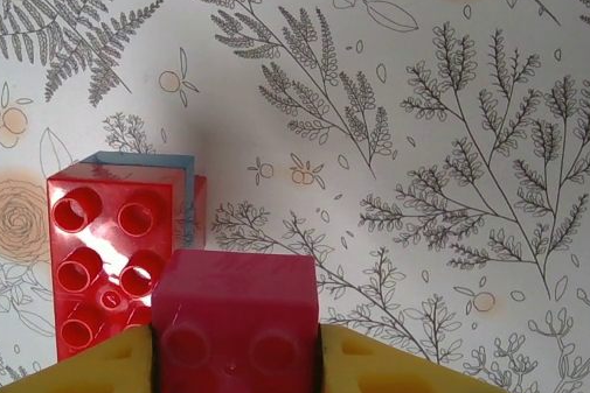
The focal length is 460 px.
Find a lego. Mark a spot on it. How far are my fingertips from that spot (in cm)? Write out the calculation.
Where the fingertips would meet: pixel (235, 352), depth ≈ 9.3 cm
Lego: pixel (233, 314), depth ≈ 8.3 cm
Ahead = object depth − fingertip depth = 8.3 − 9.3 = -1.0 cm
Right of the fingertips ≈ -0.1 cm
Down from the fingertips ≈ -1.1 cm
Straight-line distance = √(ahead² + right² + down²) = √((-1.0)² + (-0.1)² + (-1.1)²) = 1.5 cm
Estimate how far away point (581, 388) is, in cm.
19.9
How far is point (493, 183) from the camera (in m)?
0.180
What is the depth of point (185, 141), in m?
0.185
